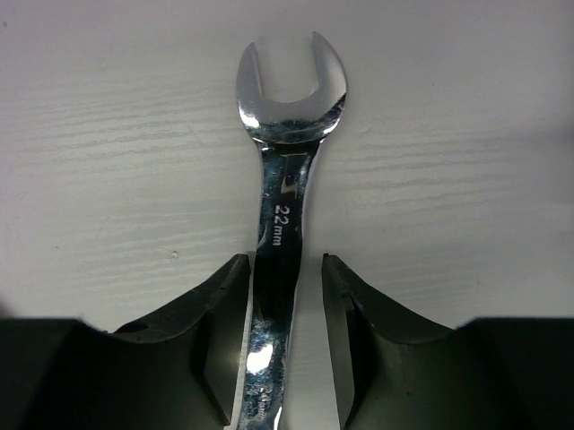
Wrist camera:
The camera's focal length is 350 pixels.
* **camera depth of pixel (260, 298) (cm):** 14.4
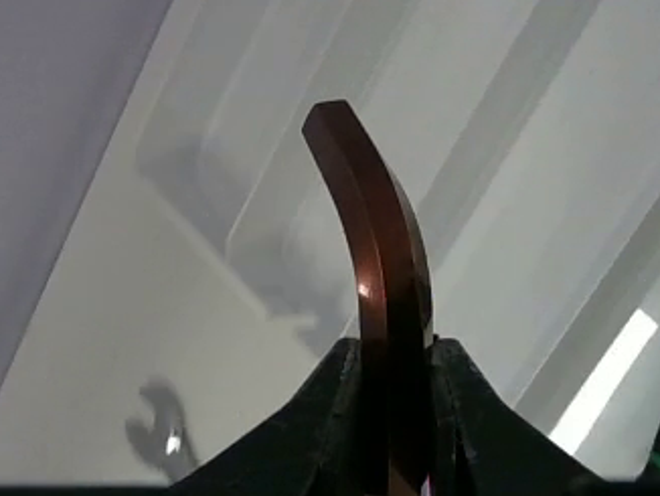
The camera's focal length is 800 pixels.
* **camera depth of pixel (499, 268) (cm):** 32.9
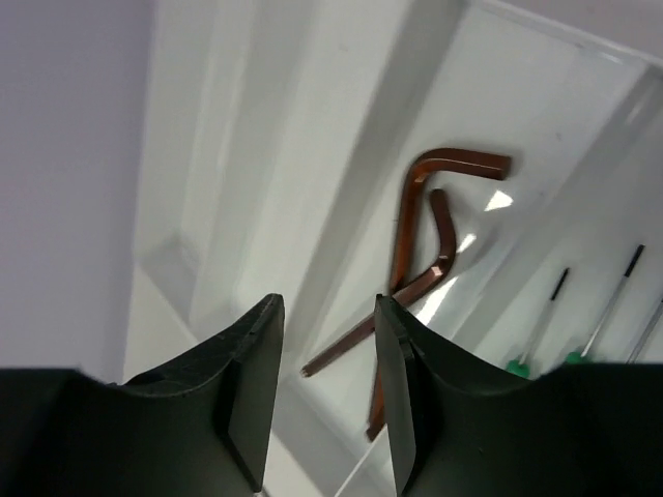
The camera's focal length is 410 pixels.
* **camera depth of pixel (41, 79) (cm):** 30.6
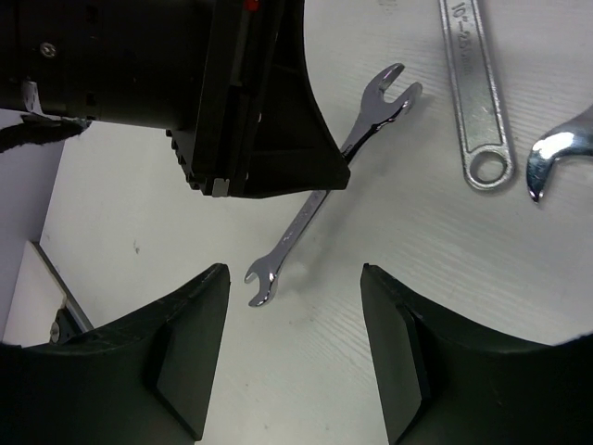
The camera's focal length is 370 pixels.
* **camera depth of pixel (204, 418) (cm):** 11.3
